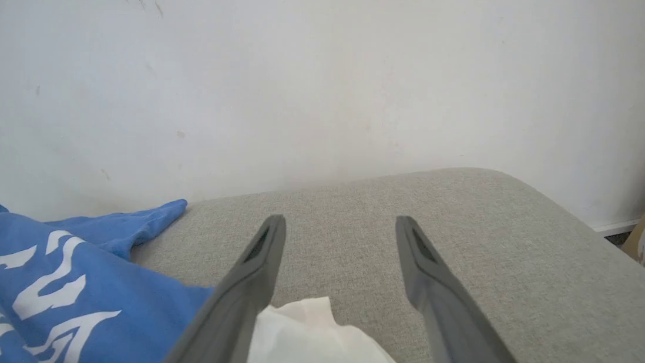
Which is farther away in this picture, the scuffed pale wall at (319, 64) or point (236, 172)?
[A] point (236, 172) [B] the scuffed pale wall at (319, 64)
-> A
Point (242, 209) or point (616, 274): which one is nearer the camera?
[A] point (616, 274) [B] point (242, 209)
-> A
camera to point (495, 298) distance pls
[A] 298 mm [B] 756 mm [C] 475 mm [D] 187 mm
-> D
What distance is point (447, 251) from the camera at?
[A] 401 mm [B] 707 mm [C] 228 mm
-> C
